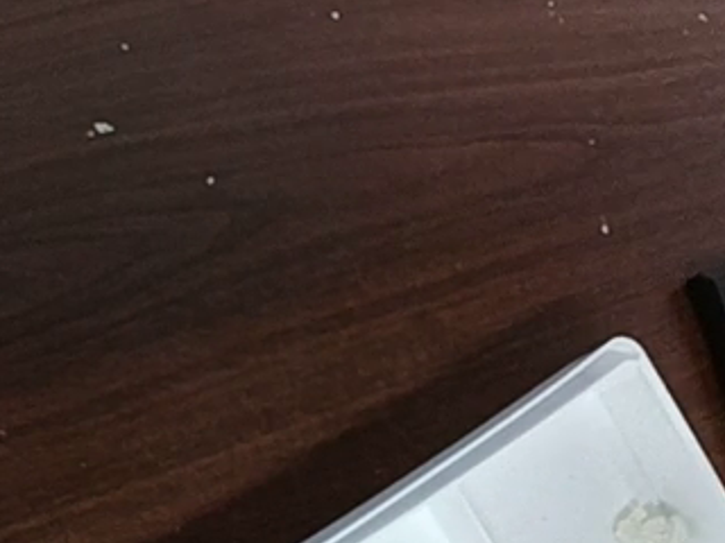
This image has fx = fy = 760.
distance from camera to the surface at column 250, row 14 - 37.3 cm
viewer distance to the surface at column 71, row 292 - 29.2 cm
lens-to-surface at column 171, row 519 distance - 27.0 cm
nearer item, the surface at column 649, row 417 vs the surface at column 384, row 98 - The surface at column 649, row 417
depth at the surface at column 440, row 315 - 33.6 cm
viewer distance to the surface at column 694, row 397 - 36.0 cm
